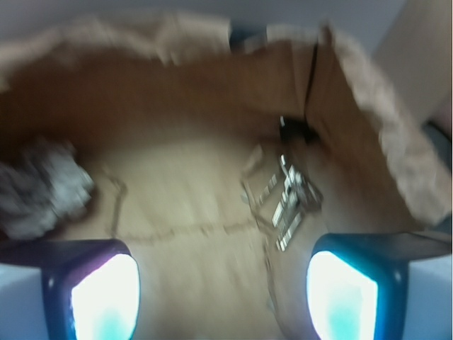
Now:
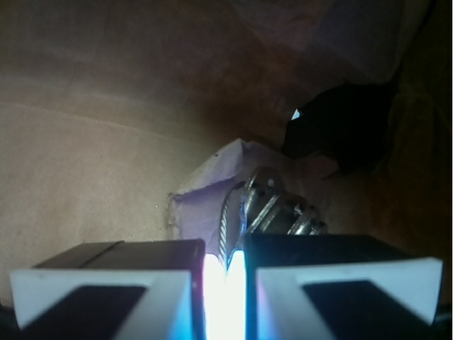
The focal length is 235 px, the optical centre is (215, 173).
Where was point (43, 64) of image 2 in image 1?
[167, 139]
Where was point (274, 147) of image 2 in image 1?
[276, 139]
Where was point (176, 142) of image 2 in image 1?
[232, 152]
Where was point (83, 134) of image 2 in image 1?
[196, 162]
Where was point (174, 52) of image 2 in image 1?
[219, 114]
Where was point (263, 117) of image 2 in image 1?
[266, 126]
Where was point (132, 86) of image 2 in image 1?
[205, 134]
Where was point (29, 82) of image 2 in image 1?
[165, 148]
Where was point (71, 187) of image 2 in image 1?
[203, 184]
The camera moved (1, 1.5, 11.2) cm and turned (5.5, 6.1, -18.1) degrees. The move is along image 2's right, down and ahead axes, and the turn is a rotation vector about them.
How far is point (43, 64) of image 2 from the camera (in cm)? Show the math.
Match in image 1: (167, 139)
Lens distortion: too large to triangulate
Depth ≈ 7.9 cm
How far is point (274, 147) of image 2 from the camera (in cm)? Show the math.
Match in image 1: (276, 139)
Lens distortion: small
Corrected for the turn = (276, 139) rotated by (-5.5, -6.1, 18.1) degrees = (254, 178)
Parallax in y = 178 - 147 = 31 px
Pixels from centre = 178 - 173 = 5 px
Depth = (focal length · move down - pixels from centre · move ahead) / parallax = (235 · 1.5 - 5 · 11.2) / 31 = (352.5 - 56) / 31 = 296.5 / 31 = 9.6 cm
